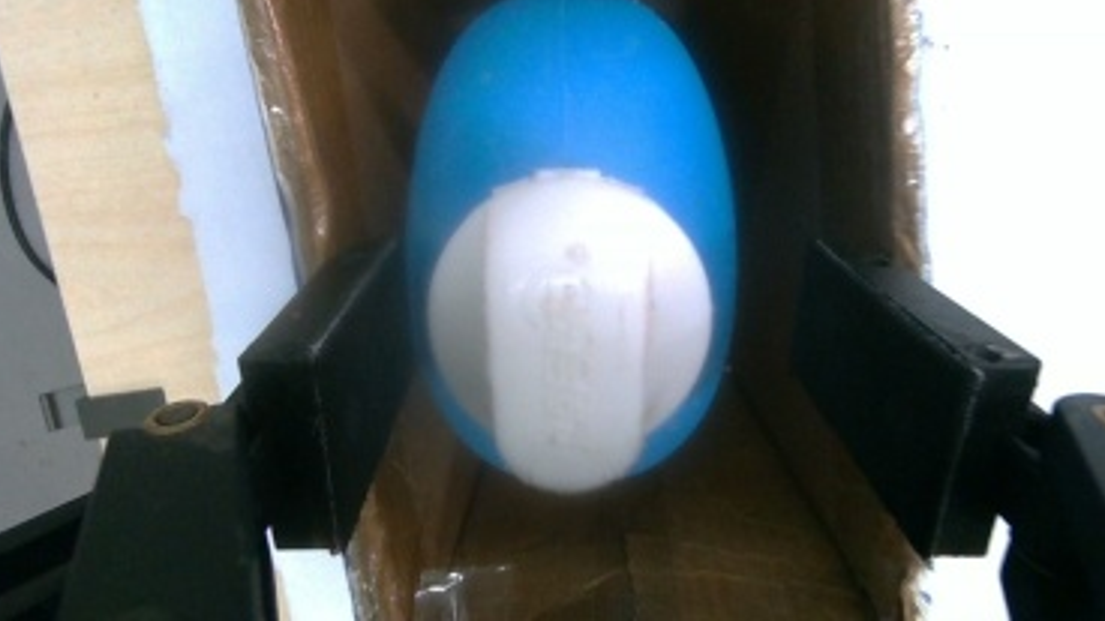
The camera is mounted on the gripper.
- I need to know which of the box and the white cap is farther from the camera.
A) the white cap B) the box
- B)
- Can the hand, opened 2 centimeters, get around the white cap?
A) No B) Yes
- A)
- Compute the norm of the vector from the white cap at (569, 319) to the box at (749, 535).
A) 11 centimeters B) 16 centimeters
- A)
